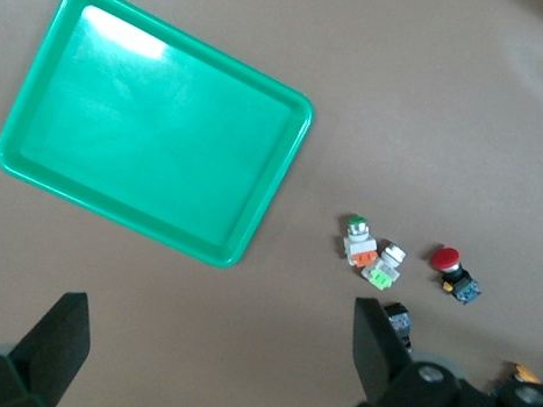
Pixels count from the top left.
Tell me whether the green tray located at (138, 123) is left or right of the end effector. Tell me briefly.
Should be left.
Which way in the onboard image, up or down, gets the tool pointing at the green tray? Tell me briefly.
Up, in its own frame.
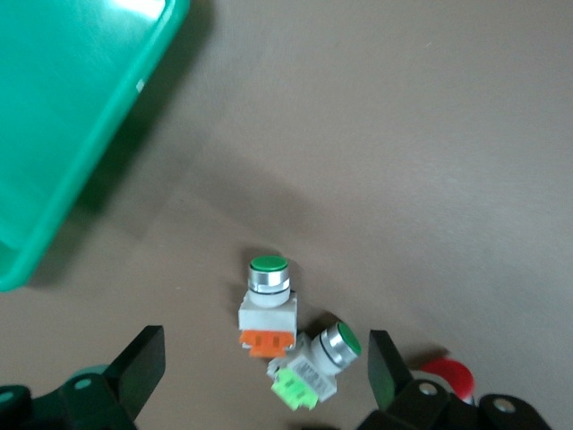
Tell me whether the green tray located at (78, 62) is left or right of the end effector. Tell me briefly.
Should be left.
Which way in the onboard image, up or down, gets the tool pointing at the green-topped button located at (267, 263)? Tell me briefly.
Up, in its own frame.
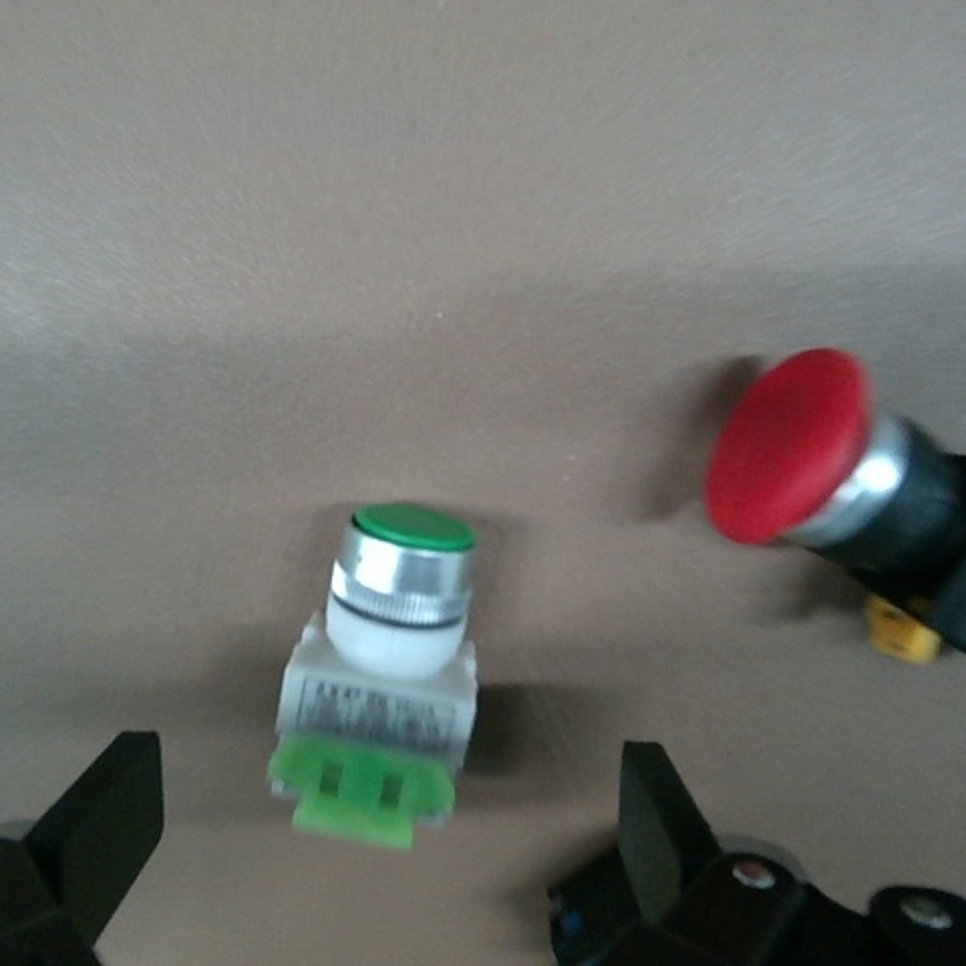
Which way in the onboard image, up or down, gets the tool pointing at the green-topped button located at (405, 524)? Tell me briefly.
Up, in its own frame.
